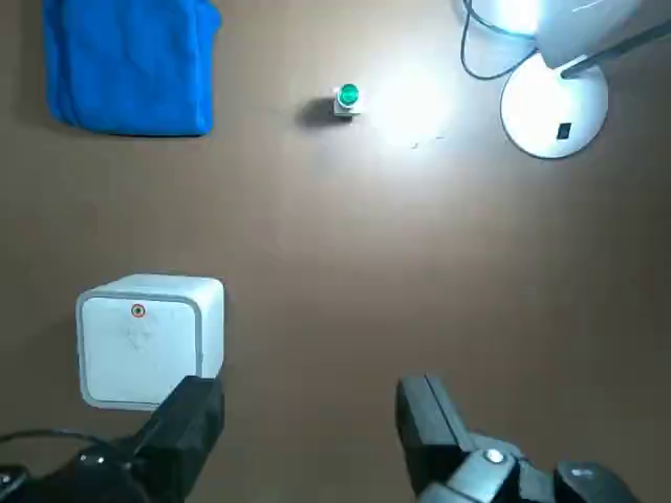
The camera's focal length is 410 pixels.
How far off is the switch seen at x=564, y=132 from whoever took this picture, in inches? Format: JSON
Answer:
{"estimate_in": 21.1}
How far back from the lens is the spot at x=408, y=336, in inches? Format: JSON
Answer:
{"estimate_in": 23.5}
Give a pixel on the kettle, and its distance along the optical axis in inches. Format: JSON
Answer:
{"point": null, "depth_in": null}
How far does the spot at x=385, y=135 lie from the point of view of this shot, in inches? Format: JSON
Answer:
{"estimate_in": 21.6}
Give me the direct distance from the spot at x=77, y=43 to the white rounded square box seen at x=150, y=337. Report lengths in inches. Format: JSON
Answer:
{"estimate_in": 15.1}
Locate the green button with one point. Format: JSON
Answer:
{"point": [348, 97]}
